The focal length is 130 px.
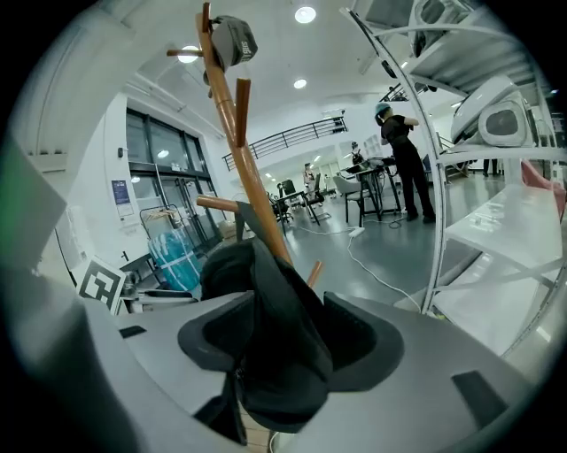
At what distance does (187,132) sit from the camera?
143.77 inches

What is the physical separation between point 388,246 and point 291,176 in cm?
546.2

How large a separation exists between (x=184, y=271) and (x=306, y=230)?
7.133 feet

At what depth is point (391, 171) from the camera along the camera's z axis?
1565 millimetres

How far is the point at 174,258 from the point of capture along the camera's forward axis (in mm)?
1511

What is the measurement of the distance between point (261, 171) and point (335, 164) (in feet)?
11.213

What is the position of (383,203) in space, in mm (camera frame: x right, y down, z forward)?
(1813, -421, 2154)

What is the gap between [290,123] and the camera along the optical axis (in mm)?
5068

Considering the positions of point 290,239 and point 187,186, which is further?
point 187,186

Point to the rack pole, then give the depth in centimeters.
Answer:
(238,149), 18.4 centimeters

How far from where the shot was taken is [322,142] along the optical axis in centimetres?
523.0

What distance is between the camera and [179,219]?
2811 millimetres

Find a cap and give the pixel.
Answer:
[233,36]

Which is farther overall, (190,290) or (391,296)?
(190,290)

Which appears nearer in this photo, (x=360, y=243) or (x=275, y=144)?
(x=360, y=243)

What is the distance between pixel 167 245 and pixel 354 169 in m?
2.883

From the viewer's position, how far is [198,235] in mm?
3418

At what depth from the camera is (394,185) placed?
1.613 meters

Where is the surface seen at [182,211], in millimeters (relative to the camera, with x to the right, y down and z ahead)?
(-2817, -419, 3069)
